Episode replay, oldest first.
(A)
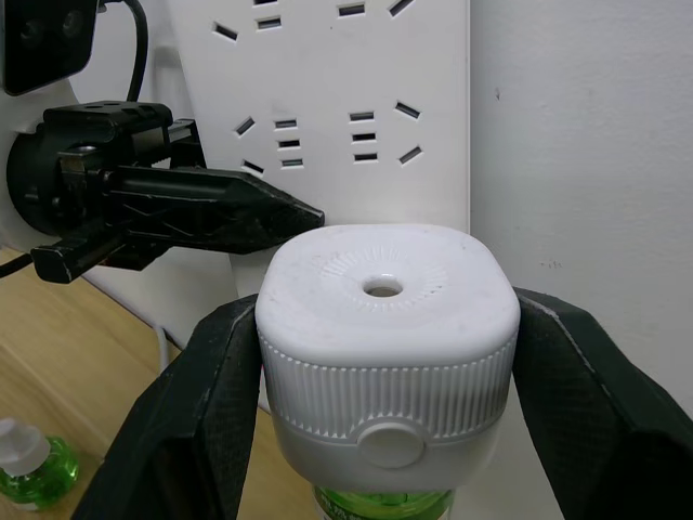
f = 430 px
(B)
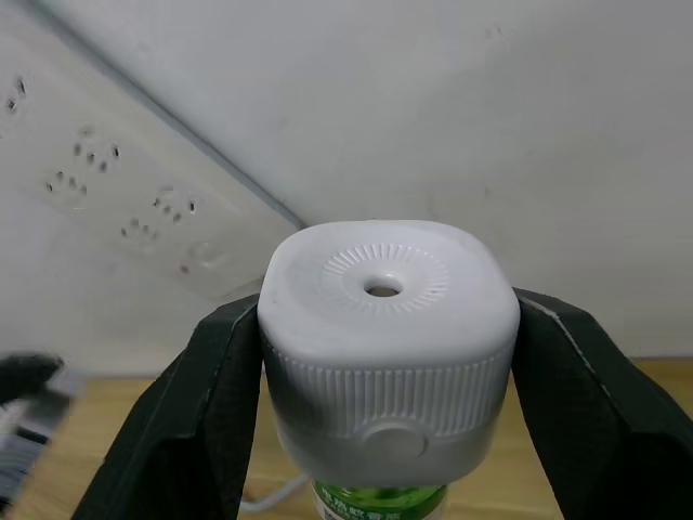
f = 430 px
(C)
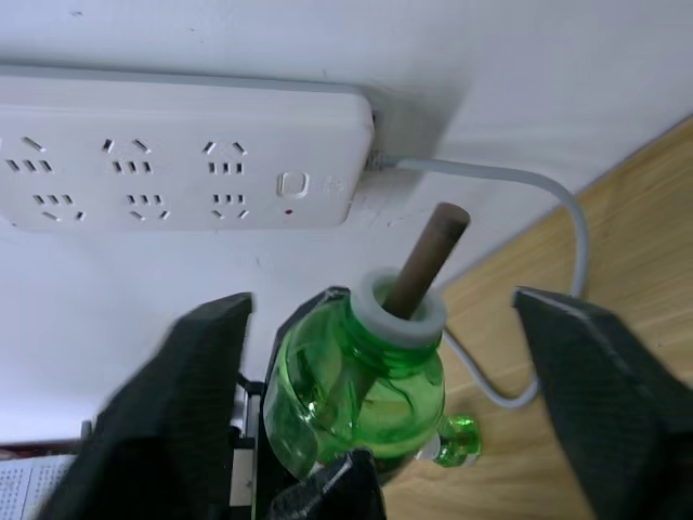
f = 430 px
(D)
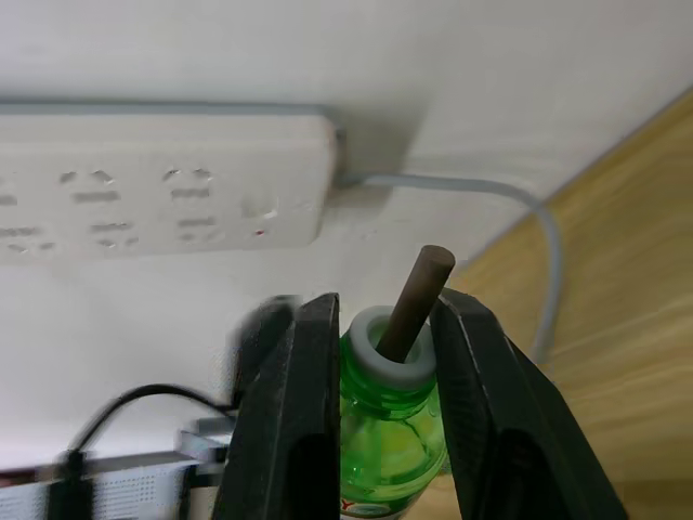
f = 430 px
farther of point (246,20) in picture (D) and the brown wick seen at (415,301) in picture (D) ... point (246,20) in picture (D)
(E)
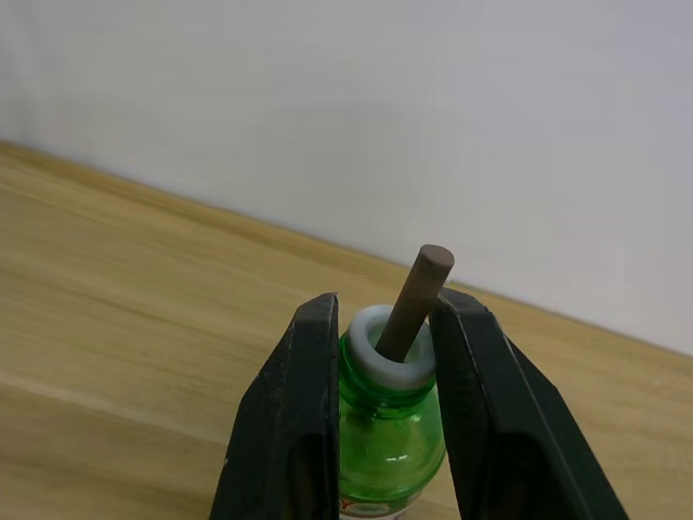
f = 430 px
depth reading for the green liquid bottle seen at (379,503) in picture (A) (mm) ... 98
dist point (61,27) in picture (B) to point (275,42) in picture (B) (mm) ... 97
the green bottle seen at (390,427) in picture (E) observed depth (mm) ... 96
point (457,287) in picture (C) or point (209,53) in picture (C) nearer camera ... point (209,53) in picture (C)
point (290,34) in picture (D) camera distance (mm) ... 187
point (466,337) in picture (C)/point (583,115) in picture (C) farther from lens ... point (466,337) in picture (C)
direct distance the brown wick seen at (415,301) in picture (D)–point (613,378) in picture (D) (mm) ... 237
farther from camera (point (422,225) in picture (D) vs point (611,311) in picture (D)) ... point (422,225) in picture (D)
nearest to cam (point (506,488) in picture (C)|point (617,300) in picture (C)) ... point (617,300) in picture (C)
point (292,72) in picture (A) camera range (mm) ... 124
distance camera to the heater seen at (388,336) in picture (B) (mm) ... 76
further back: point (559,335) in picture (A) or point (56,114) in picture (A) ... point (56,114) in picture (A)
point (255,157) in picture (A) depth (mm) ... 140
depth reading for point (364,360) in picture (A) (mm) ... 75
